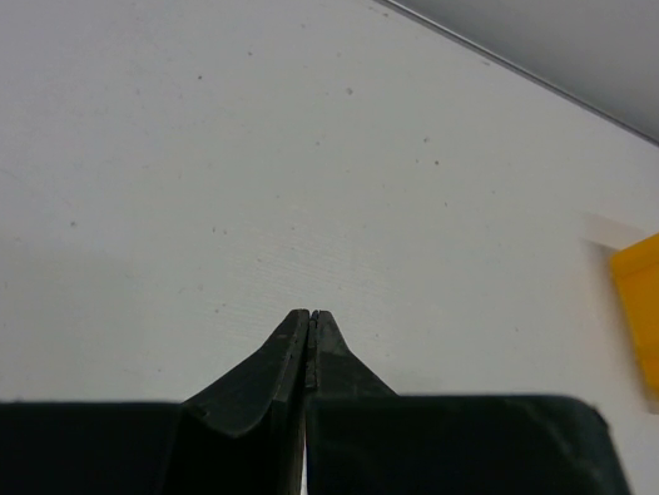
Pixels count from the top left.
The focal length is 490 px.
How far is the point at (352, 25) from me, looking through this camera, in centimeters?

About 49.9cm

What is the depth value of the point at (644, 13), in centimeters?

About 59.5cm

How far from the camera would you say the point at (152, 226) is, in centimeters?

About 30.7cm

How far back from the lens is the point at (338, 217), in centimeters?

About 37.9cm

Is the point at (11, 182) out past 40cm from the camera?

No

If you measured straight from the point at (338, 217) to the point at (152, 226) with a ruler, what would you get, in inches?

About 5.5in

